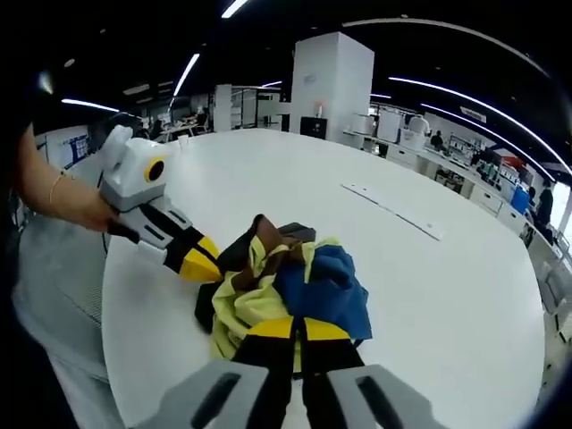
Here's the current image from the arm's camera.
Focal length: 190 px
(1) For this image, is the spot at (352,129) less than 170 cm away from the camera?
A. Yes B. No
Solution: B
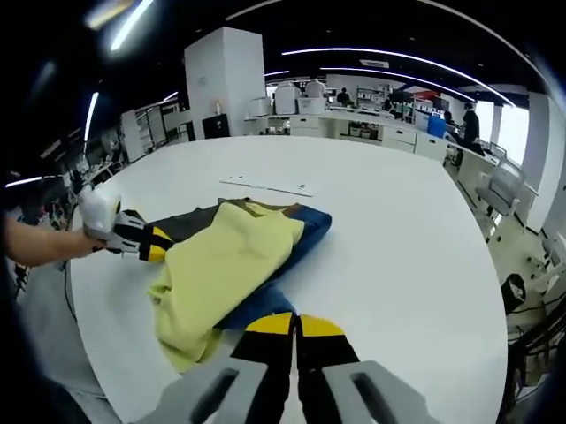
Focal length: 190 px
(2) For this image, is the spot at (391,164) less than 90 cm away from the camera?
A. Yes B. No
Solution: A
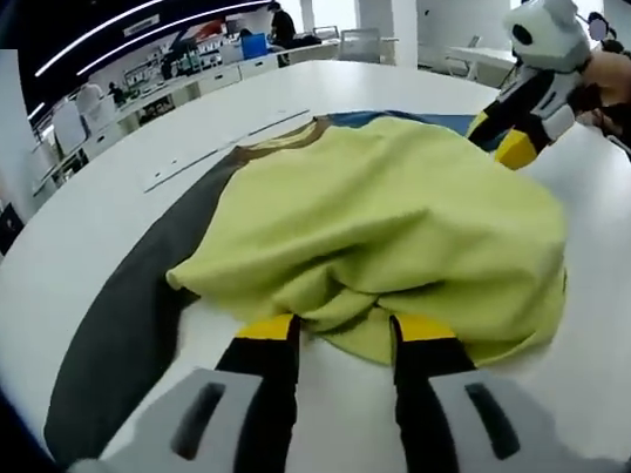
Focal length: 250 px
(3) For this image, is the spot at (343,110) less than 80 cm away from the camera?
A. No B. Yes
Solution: B
